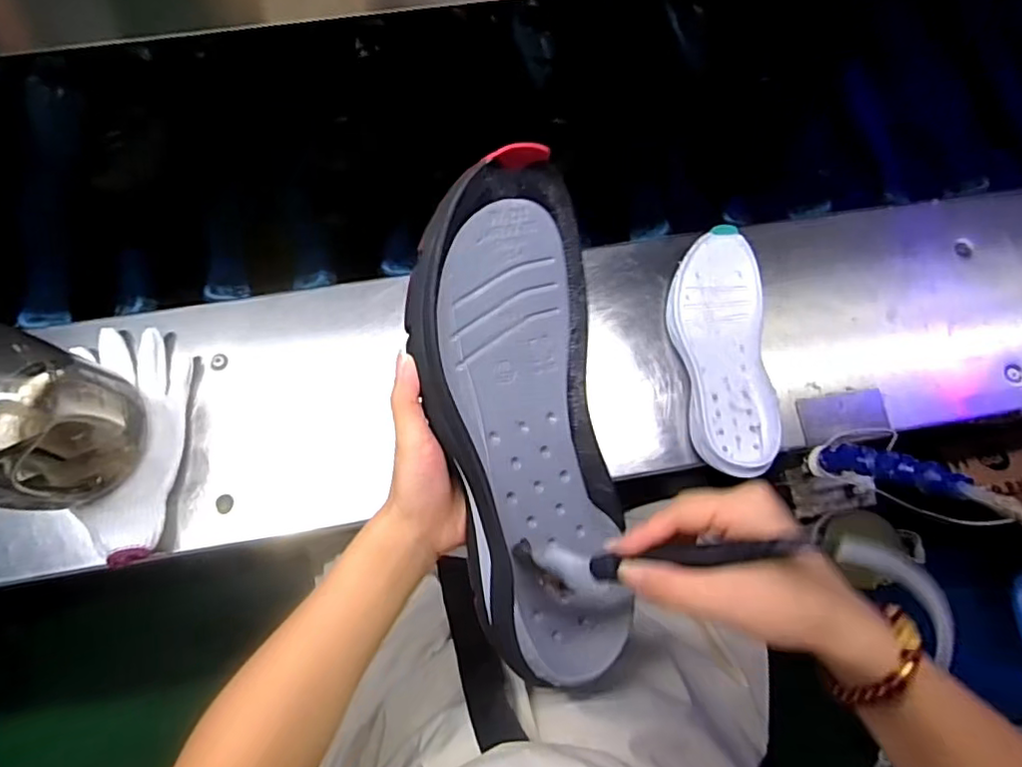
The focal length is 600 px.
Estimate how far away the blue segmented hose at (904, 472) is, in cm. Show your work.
Opposite edges: (818, 453), (973, 484)
Real size ≈ 13.2 cm
Size in the image = √((973 − 818)² + (484 − 453)²) = 158 px
Depth = focal length × real size ÷ size in the image = 600 × 13.2 ÷ 158 = 50.1 cm
